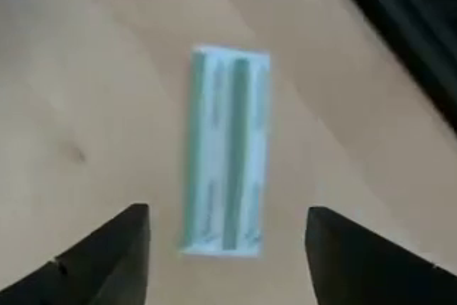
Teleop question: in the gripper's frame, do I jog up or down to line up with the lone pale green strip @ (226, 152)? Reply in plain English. For pointing at the lone pale green strip @ (226, 152), the required vertical shift in the end effector's frame is down.
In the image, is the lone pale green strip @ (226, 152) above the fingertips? Yes.
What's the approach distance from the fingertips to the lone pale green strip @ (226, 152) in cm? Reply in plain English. The gripper's remaining advance to be level with the lone pale green strip @ (226, 152) is 10.9 centimetres.
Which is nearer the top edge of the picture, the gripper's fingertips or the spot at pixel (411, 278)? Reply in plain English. The gripper's fingertips are closer to the top edge than the spot at pixel (411, 278).
